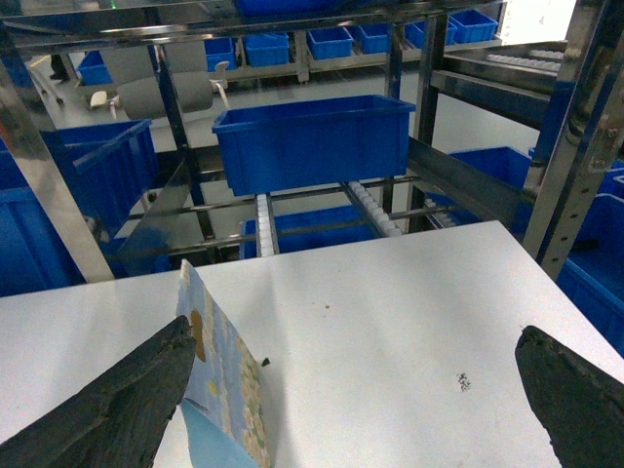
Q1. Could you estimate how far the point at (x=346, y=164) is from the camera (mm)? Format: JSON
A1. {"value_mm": 936}

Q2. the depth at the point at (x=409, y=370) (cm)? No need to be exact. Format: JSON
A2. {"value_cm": 39}

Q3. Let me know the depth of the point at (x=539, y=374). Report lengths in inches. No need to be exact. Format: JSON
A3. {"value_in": 4}

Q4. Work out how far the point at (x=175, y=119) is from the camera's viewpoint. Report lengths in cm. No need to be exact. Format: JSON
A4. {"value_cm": 107}

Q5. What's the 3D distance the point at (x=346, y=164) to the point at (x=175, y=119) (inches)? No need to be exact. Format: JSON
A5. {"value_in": 20}

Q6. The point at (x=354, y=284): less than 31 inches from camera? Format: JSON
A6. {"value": true}

